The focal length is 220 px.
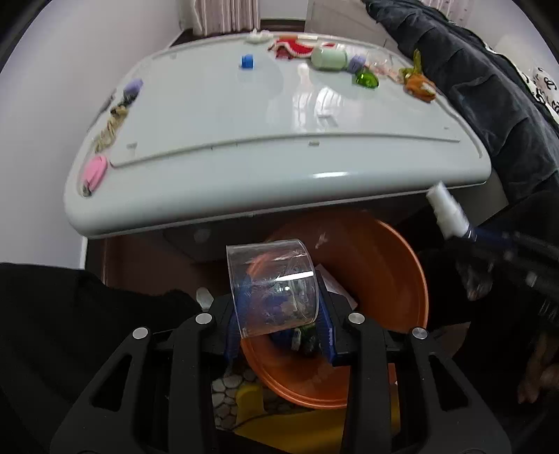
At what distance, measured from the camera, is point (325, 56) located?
0.26 m

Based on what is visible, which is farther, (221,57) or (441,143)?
(221,57)

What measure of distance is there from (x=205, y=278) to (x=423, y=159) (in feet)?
1.68

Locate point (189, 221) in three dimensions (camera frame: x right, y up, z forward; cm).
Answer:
(-7.8, 0.4, 17.3)

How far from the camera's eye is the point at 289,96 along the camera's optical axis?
0.768ft

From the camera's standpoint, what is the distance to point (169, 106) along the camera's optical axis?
0.721 ft

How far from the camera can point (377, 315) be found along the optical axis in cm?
32.2

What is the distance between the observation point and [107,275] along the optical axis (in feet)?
1.49

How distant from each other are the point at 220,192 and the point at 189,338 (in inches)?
4.94

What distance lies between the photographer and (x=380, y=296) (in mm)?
315

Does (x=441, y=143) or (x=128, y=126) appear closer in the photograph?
(x=128, y=126)

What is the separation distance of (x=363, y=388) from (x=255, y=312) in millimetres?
59

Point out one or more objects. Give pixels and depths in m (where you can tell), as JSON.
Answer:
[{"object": "clear plastic cup", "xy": [274, 288]}, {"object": "round orange plastic bin", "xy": [384, 265], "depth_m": 0.294}]

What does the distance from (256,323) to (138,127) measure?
0.26m

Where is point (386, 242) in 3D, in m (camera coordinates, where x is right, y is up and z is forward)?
(0.143, -0.021, 0.267)

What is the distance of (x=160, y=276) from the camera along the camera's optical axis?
503 mm

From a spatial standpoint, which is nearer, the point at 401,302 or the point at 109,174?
the point at 109,174

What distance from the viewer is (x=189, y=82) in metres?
0.25
